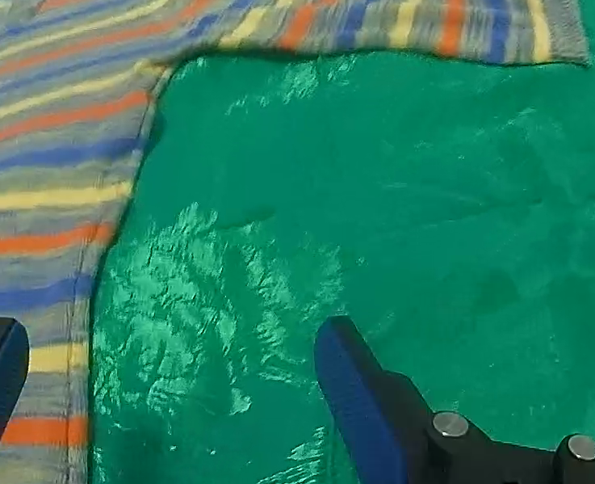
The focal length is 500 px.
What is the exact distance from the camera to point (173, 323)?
167mm

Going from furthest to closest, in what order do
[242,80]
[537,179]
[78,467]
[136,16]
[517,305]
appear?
[136,16], [242,80], [537,179], [517,305], [78,467]

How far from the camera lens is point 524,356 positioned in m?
0.152

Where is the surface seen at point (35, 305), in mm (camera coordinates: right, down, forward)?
(-98, 26, 170)

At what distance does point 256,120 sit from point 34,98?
0.139 m

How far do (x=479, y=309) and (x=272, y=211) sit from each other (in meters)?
0.086

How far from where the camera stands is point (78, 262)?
18.1 centimetres

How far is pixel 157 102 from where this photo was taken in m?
0.237

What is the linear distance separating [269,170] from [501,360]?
0.388ft

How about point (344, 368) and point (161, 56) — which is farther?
point (161, 56)

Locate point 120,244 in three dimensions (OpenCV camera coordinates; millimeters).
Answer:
(-69, 1, 188)

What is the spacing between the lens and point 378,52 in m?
0.245

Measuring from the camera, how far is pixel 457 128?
0.691 feet

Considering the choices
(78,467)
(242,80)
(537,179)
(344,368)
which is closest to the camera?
(344,368)

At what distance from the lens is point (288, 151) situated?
0.689 feet

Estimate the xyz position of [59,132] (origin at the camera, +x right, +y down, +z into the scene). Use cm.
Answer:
(-12.0, -5.6, 22.9)

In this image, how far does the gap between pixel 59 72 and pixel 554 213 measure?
0.912ft

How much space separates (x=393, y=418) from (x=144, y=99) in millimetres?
202

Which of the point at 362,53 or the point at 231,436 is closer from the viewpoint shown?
the point at 231,436

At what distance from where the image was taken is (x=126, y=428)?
0.146 metres

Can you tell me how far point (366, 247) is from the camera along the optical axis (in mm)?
180

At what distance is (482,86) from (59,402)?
22.5 cm
